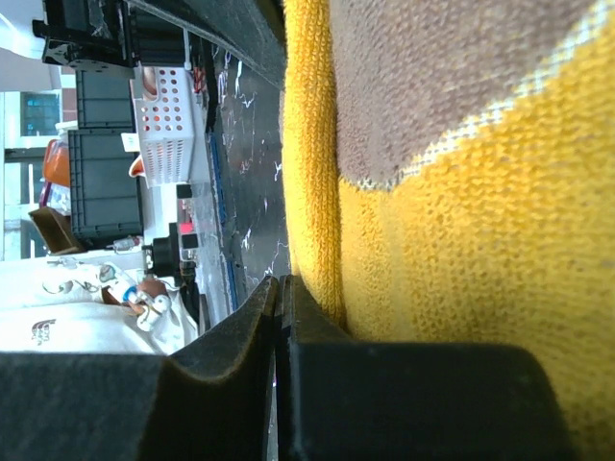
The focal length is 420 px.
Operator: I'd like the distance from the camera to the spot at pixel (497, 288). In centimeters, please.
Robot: ~6.6 cm.
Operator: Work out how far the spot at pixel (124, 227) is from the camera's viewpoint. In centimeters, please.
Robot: ~223.3 cm.
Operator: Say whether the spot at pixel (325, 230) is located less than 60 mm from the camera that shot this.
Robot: No.
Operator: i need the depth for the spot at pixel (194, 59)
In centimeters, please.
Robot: ~42.9 cm.
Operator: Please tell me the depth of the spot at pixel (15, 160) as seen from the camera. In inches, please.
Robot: ~98.1 in.
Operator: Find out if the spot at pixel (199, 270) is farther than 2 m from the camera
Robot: No.
